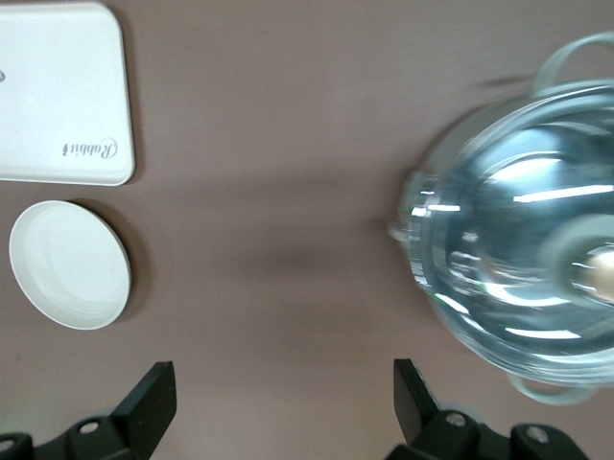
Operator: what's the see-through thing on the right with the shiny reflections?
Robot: a glass pot lid
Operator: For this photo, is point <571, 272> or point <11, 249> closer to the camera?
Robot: Point <571, 272>
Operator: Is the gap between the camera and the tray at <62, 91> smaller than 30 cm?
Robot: No
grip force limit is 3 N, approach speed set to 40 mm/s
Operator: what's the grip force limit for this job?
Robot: The grip force limit is 3 N.
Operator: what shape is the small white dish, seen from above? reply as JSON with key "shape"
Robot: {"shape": "round"}
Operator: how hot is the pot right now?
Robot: can't tell from the photo
